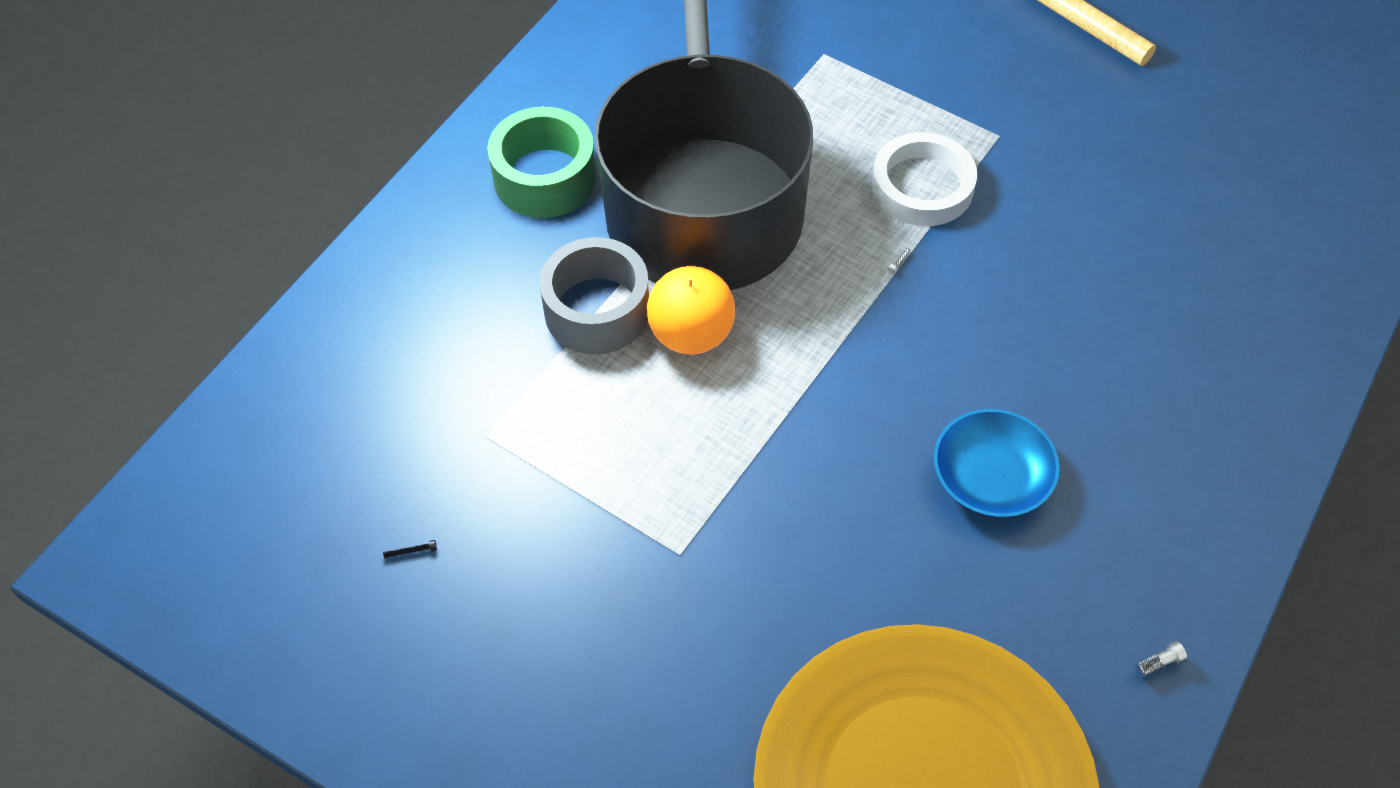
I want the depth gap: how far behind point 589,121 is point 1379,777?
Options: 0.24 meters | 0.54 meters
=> 0.24 meters
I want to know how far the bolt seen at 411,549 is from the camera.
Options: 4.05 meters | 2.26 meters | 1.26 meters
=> 1.26 meters
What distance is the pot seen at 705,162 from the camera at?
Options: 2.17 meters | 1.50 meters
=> 1.50 meters
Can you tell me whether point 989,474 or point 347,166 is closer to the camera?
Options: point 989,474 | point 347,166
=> point 989,474
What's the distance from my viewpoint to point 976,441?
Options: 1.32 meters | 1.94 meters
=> 1.32 meters
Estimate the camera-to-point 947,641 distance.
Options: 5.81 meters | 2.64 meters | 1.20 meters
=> 1.20 meters
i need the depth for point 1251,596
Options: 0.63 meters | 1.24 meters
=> 1.24 meters
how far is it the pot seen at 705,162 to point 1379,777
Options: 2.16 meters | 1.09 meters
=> 1.09 meters
